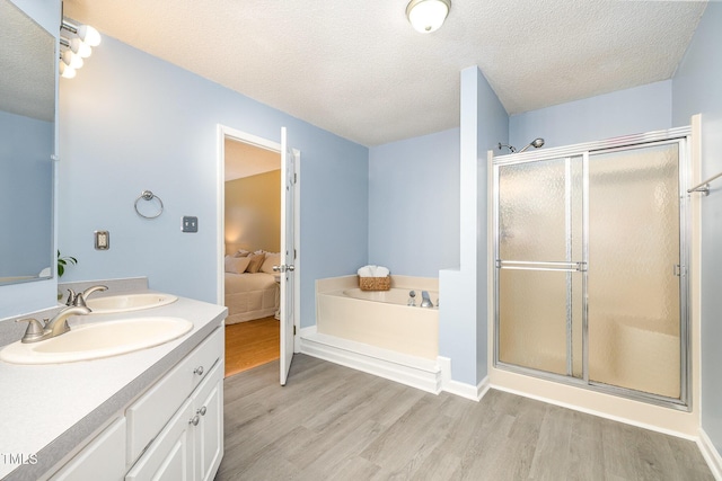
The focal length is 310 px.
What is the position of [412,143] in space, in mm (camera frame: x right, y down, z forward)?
(640, -1209, 3820)

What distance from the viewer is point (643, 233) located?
6.46 feet

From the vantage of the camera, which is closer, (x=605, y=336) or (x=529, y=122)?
(x=605, y=336)

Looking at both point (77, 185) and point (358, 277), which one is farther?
point (358, 277)

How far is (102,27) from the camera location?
1833 mm

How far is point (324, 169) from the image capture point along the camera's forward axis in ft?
11.5

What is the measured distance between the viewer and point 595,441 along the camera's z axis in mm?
1743

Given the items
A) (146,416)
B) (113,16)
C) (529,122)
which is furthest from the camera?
(529,122)

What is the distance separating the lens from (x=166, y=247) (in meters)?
2.16

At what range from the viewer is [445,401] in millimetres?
2189

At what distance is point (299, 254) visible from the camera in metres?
3.20

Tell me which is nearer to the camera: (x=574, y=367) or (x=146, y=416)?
(x=146, y=416)

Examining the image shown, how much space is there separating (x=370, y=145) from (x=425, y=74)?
1.79 m

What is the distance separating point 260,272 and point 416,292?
10.0 ft

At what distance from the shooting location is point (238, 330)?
384 cm

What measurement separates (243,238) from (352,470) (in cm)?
575

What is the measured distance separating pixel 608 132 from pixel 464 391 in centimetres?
248

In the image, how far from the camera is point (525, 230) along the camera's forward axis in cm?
238

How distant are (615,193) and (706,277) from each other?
67cm

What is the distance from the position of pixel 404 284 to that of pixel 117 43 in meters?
3.32

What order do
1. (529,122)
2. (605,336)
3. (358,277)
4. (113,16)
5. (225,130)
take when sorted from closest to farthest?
(113,16), (605,336), (225,130), (529,122), (358,277)

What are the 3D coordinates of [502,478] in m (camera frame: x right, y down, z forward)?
(0.68, 1.15, 1.47)

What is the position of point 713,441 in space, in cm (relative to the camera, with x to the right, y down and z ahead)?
(180, 103, 157)
